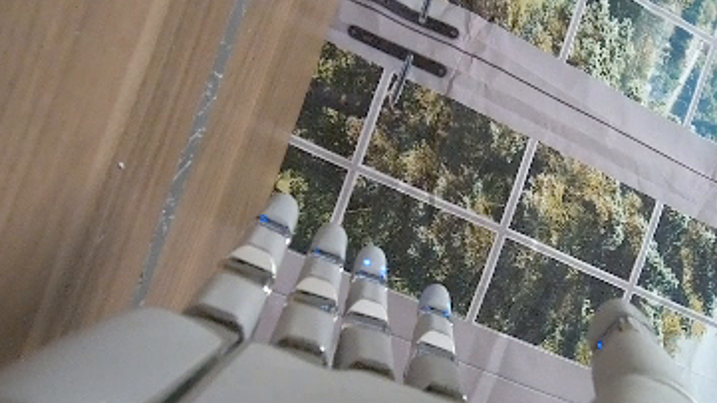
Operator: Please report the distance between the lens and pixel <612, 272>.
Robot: About 21.0 in
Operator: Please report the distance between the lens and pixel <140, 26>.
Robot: About 8.3 in
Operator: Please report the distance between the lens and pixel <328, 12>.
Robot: About 21.1 in
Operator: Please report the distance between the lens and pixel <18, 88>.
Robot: About 6.4 in
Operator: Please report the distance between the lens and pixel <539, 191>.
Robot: About 21.3 in
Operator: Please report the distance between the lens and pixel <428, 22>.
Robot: About 22.1 in
